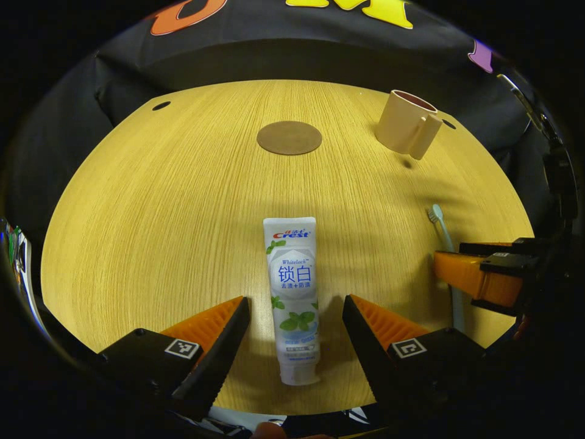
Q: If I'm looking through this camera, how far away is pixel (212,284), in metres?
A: 0.152 metres.
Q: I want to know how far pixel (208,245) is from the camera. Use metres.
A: 0.169 metres.
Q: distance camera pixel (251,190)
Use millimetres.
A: 201 millimetres.
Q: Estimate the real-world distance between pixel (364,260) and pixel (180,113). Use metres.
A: 0.443 metres.
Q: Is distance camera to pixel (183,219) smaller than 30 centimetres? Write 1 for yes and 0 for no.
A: 1
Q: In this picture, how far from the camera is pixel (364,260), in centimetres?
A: 16.7 centimetres.
